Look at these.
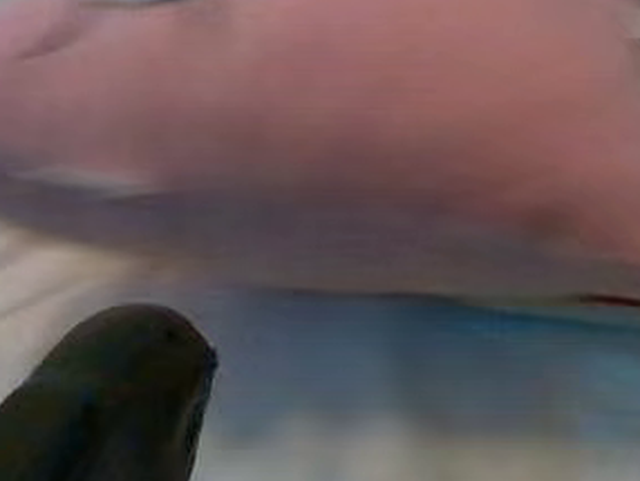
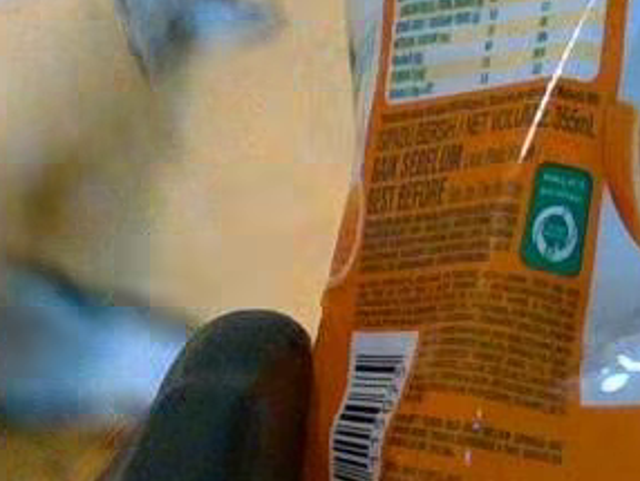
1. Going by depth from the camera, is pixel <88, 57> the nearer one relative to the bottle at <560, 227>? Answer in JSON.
{"result": false}
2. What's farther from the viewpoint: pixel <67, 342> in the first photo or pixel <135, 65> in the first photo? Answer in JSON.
{"result": "pixel <135, 65> in the first photo"}
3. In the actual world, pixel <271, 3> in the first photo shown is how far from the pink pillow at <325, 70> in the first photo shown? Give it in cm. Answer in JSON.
{"result_cm": 2.8}
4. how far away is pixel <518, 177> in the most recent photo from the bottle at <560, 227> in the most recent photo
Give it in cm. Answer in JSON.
{"result_cm": 0.6}
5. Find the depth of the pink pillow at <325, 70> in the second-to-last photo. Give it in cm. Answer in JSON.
{"result_cm": 26.3}
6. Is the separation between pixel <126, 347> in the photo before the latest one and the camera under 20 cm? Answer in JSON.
{"result": true}
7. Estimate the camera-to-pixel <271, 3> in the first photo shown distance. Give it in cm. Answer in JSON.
{"result_cm": 27.3}
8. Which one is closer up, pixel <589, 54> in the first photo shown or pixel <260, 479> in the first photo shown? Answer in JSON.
{"result": "pixel <589, 54> in the first photo shown"}
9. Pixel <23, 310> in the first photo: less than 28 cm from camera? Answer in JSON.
{"result": false}
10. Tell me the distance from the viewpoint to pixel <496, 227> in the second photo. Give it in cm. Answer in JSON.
{"result_cm": 7.7}
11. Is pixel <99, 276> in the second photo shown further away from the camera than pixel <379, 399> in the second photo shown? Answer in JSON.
{"result": true}
